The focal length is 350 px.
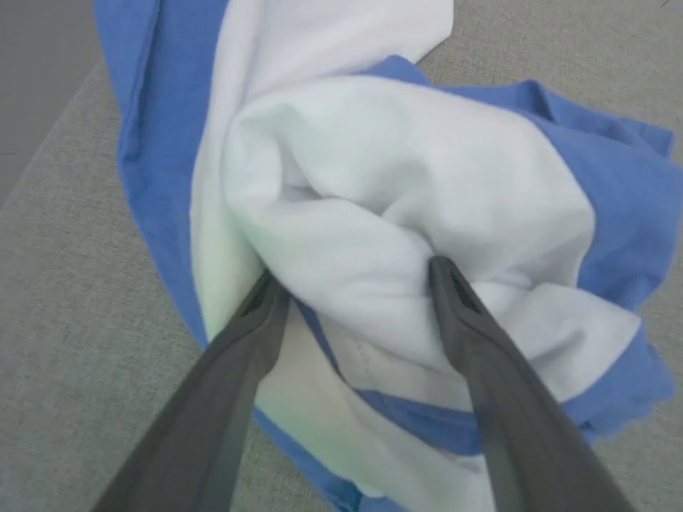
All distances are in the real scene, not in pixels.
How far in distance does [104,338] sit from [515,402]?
170 millimetres

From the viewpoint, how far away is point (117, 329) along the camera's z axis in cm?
16.1

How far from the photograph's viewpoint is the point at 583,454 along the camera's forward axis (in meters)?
0.055

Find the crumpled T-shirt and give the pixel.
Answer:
[395, 157]

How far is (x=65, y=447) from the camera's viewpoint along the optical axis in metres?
0.148

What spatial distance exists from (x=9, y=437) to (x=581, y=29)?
0.400m

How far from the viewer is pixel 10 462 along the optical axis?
0.147 m

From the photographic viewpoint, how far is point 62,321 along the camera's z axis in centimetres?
16.3

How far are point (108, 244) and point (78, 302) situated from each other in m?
0.030

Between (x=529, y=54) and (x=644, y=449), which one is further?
(x=529, y=54)

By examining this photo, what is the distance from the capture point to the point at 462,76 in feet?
0.665

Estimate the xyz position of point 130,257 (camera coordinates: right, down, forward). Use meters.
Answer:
(-0.101, 0.001, 0.169)

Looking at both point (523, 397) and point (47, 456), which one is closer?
point (523, 397)

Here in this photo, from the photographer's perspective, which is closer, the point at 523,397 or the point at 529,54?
the point at 523,397

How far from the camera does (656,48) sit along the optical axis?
0.225m

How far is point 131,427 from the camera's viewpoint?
0.149 m

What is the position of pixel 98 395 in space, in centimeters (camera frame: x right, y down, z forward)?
(-10.6, 6.1, 15.3)

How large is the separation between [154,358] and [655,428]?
0.747ft
